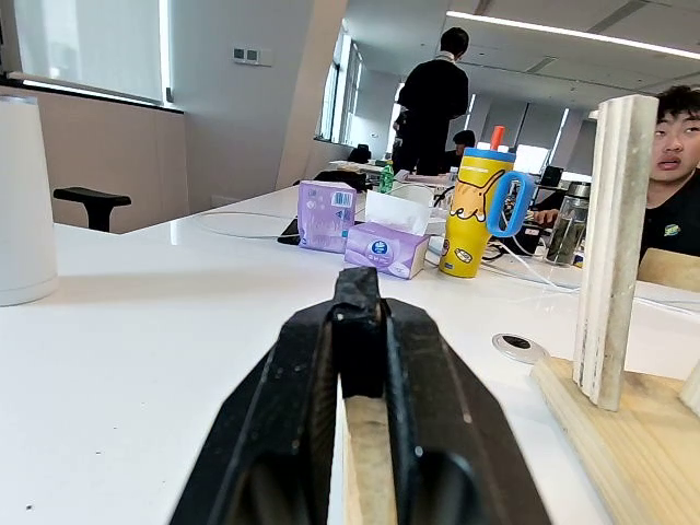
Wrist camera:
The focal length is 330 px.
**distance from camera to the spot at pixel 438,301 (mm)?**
424 mm

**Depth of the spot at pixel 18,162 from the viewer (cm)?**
25.3 cm

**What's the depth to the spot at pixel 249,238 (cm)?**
50.8 cm

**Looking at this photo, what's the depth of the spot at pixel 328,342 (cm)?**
7.7 cm

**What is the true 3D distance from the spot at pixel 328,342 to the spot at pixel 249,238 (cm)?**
46.7 cm

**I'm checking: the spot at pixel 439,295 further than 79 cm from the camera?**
no

